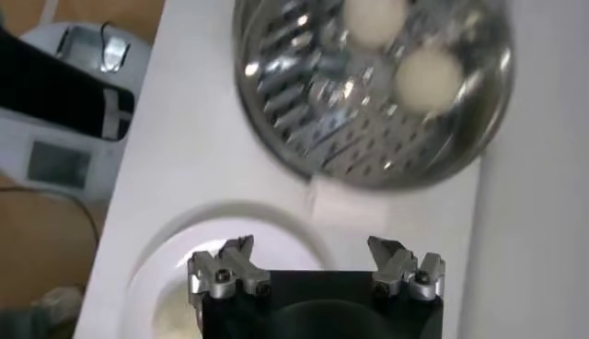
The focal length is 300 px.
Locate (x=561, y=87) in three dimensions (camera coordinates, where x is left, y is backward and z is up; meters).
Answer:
(-0.394, -0.446, 0.125)

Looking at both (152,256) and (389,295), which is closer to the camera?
(389,295)

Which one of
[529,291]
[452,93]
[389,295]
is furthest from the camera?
[529,291]

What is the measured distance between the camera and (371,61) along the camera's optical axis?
37.4cm

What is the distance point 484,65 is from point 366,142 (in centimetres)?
15.5

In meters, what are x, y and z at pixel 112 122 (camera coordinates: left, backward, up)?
(0.567, -0.916, 0.149)

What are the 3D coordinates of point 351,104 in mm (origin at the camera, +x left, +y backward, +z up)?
(-65, -370, 81)

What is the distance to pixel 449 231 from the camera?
523mm

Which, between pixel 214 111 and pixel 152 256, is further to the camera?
pixel 214 111

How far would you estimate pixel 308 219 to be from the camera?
1.603ft

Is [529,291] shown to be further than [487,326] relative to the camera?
No

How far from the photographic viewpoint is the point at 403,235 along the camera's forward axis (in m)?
0.510

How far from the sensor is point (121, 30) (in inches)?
39.28

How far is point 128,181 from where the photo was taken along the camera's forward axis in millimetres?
456

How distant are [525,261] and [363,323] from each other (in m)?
0.440

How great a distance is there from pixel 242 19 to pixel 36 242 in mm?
1213

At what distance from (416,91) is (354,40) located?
9.9cm

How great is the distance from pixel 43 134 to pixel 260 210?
83.7 cm

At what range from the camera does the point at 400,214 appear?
51.2cm

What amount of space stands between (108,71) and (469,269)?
45.35 inches

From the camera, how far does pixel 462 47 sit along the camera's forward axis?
354 mm

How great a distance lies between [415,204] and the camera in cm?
51.8

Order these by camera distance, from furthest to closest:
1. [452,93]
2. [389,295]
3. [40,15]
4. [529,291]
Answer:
[40,15]
[529,291]
[452,93]
[389,295]
